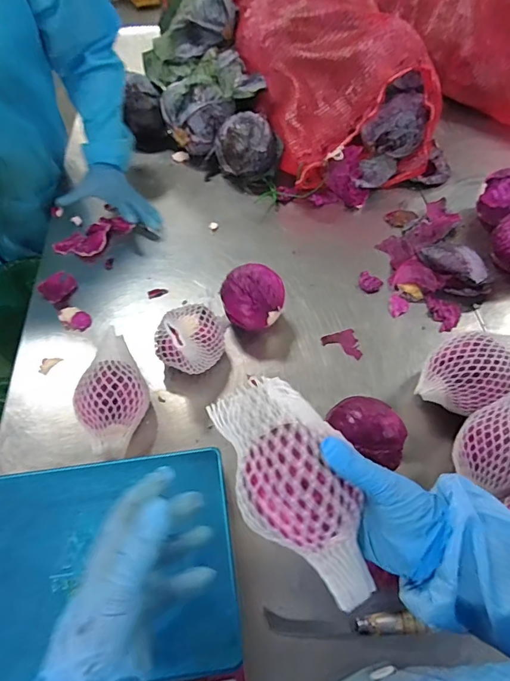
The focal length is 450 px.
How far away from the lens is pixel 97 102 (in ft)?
2.85

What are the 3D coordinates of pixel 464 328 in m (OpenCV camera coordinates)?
(0.364, -0.021, 0.787)

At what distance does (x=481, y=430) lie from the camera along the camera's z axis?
57.9 centimetres

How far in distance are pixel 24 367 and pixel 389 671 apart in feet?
2.10

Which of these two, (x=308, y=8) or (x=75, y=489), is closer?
(x=75, y=489)

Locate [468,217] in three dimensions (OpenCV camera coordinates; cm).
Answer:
(44.2, -25.3, 93.5)

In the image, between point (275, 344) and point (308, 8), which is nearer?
point (275, 344)

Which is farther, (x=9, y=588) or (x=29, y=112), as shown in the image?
(x=29, y=112)

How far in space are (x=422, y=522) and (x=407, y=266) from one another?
58.8 cm

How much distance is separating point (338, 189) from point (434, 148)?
0.840 ft

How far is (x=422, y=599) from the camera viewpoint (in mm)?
341

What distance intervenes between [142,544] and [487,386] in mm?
522

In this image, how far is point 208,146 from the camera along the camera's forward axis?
3.313ft

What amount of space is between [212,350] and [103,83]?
0.58 meters

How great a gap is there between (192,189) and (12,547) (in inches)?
30.22

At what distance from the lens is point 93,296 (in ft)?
2.69

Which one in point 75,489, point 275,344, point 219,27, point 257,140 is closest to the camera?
point 75,489

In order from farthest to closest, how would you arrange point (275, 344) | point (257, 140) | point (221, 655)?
1. point (257, 140)
2. point (275, 344)
3. point (221, 655)

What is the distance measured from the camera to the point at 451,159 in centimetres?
105.9

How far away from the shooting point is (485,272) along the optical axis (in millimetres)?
826

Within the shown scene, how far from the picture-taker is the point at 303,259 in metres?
0.88

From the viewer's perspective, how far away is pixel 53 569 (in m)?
0.48

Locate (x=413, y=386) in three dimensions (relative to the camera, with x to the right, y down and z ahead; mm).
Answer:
(248, 72, 706)
